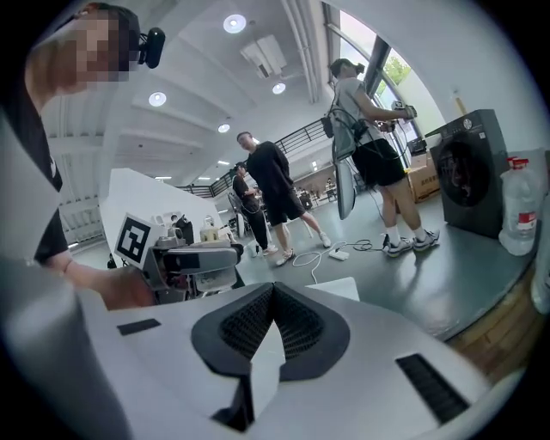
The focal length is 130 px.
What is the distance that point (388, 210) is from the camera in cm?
80.8

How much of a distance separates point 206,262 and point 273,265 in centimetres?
172.1

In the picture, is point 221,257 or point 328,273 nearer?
point 221,257

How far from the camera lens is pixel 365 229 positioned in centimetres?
153.5

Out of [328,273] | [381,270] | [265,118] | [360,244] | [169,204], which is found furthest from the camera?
[265,118]

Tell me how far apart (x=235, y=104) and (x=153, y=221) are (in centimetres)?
601.9

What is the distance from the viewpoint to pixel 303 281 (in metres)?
1.130

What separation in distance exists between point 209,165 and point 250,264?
25.502ft

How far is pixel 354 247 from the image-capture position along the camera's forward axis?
4.186 ft

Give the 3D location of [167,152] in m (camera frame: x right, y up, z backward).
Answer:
(-5.701, 3.535, -5.288)

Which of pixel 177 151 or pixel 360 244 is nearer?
pixel 360 244

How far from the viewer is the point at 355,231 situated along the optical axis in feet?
5.425

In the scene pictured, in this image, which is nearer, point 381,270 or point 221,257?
point 221,257

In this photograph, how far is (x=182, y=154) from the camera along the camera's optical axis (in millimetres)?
6056

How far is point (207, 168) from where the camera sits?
7471 mm

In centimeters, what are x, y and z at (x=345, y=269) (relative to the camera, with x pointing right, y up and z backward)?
(63.4, -45.3, -102.9)

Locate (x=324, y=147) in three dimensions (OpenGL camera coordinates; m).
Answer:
(2.261, 3.209, -5.175)

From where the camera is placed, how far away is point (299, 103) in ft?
15.530

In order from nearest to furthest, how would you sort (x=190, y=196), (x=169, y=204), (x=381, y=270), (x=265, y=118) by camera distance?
(x=381, y=270) < (x=169, y=204) < (x=190, y=196) < (x=265, y=118)

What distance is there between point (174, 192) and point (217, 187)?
147.78 inches

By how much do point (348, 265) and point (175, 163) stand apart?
9100mm

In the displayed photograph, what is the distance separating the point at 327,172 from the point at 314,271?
7.516 m

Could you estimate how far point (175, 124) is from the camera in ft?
14.169
